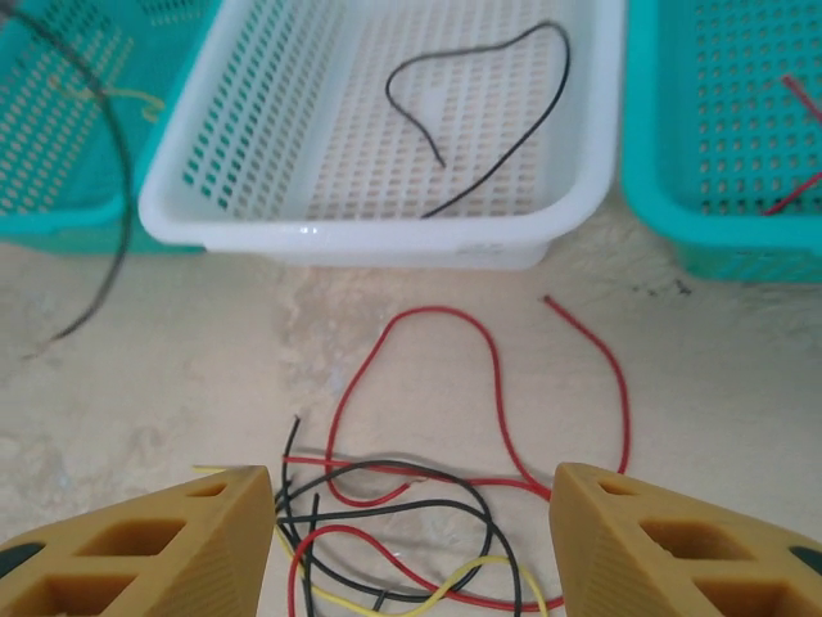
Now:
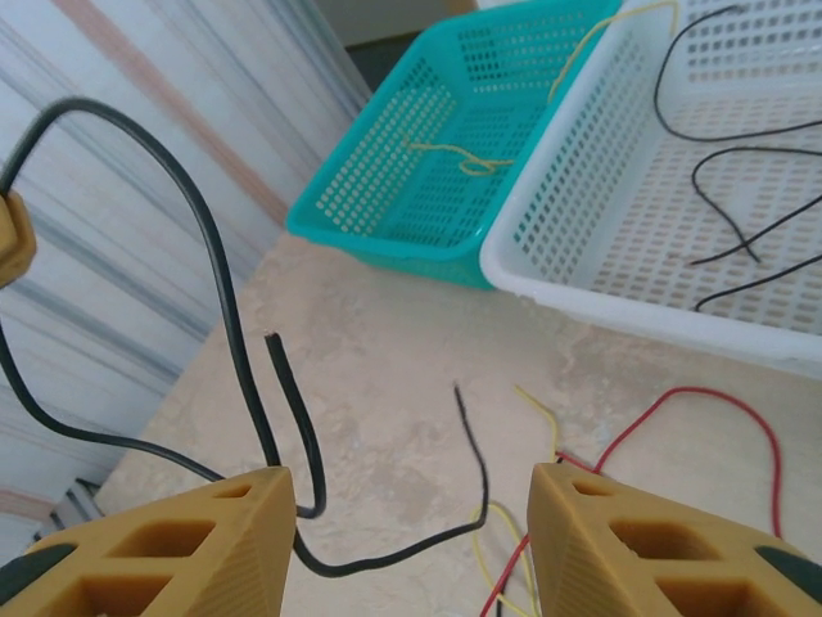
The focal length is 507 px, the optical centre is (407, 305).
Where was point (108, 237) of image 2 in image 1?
out of view
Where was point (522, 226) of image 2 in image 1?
[192, 165]
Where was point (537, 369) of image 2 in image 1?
[261, 330]
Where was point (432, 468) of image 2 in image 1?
[159, 480]
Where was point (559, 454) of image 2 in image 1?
[295, 418]
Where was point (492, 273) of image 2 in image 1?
[154, 225]
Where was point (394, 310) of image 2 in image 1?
[92, 302]
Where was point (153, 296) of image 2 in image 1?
out of view
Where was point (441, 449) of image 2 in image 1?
[167, 454]
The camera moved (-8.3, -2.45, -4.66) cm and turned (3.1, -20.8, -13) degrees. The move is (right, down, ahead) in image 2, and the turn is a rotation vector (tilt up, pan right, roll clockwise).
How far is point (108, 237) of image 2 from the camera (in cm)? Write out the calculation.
In image 1: out of view, so can't triangulate
Depth: about 64.8 cm
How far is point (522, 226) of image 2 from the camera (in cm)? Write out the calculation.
In image 1: (192, 165)
Lens distortion: small
Corrected for the turn = (192, 165) rotated by (-3.1, 20.8, 13) degrees = (418, 182)
Parallax in x = 418 - 522 = -104 px
Pixels from centre = 418 - 407 = 11 px
Depth = (focal length * move right - pixels from centre * move ahead) / parallax = (507 * (-8.3) - 11 * (-4.66)) / (-104) = (-4208.1 - (-51.26)) / (-104) = -4156.84 / (-104) = 40.0 cm
